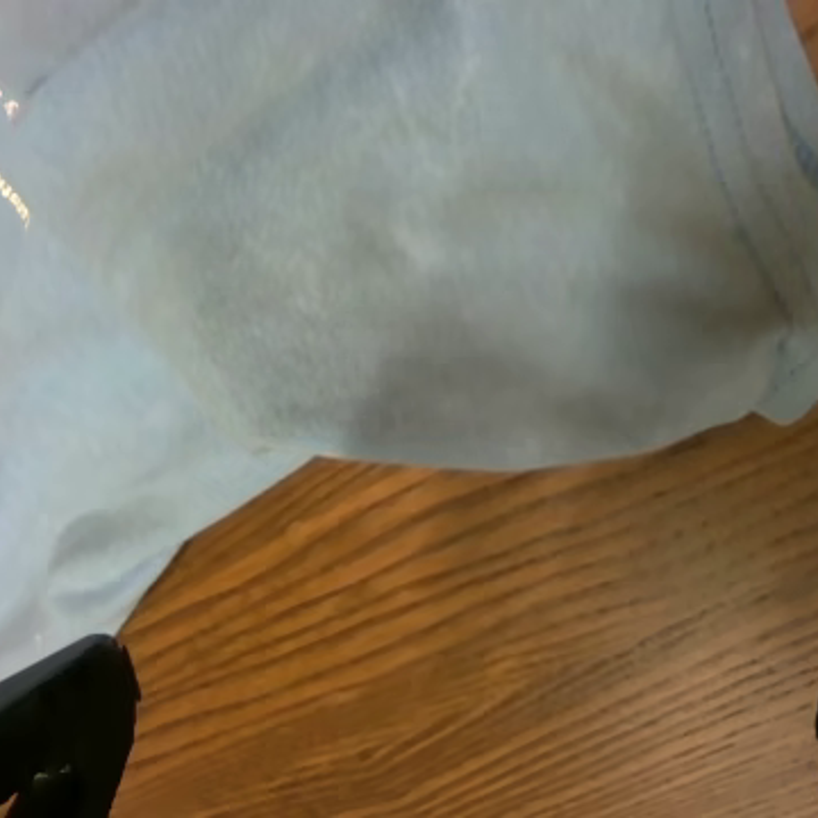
Side offset from my fingertips to the T-shirt located at (189, 241)?

Left 78mm

Along the gripper's pointing direction, how far is the fingertip plane from the T-shirt located at (189, 241)?

125mm

How much up-down offset separates the T-shirt located at (189, 241) from the TCP's approach line in the tool frame?

Up 29mm

